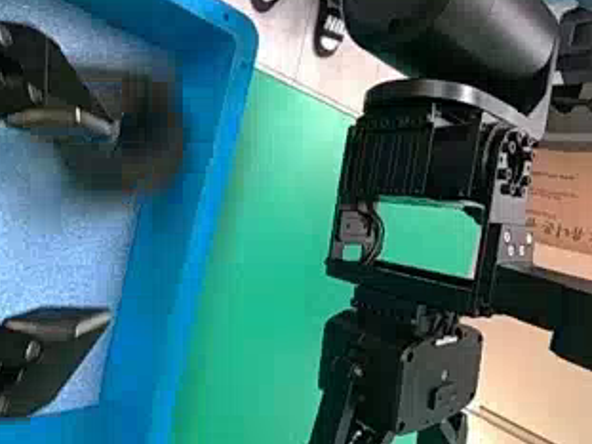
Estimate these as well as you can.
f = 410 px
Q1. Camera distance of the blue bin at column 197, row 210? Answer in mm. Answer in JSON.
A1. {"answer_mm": 309}

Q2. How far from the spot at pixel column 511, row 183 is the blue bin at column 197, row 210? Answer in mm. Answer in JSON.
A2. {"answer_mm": 209}

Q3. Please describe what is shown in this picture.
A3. The picture shows gripper fingers and a blurred dark object over a bin on the left, with a black robotic arm above a flat surface and some cardboard on the right.

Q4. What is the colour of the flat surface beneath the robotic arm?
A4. The flat surface is green.

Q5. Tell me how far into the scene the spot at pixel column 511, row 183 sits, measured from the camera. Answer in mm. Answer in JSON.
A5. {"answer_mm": 199}

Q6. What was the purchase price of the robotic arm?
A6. The photo does not reveal this.

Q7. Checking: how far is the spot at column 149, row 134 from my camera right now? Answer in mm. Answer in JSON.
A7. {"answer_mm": 314}

